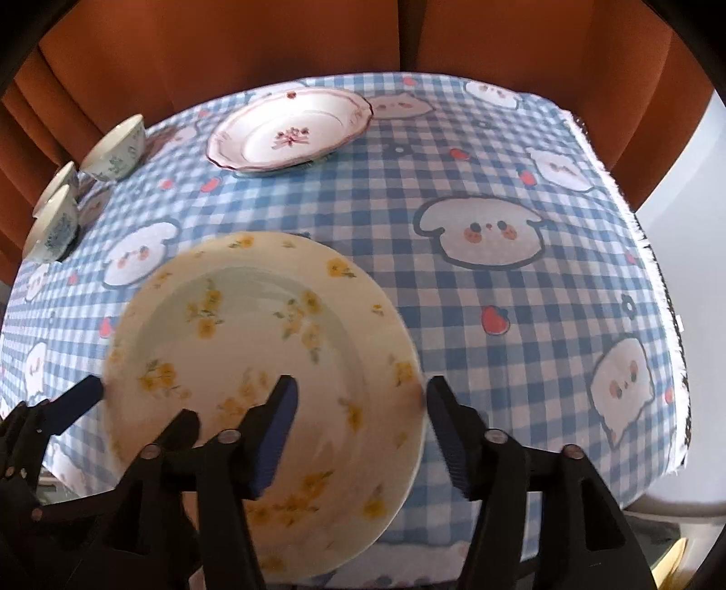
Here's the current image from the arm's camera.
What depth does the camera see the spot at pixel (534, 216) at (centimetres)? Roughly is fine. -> 22 centimetres
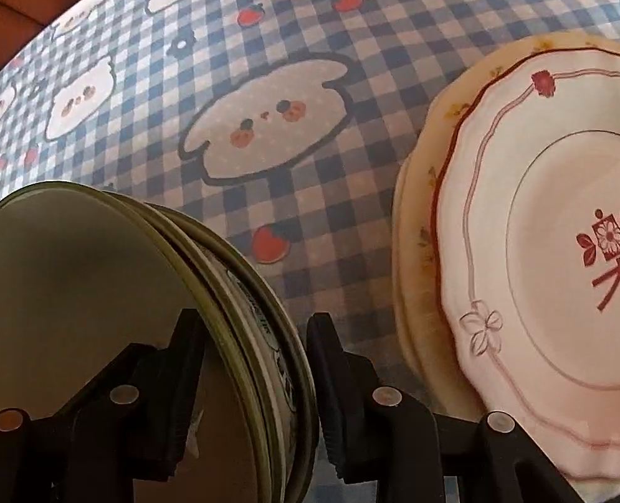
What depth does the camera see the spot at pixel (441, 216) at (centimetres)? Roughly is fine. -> 13 centimetres
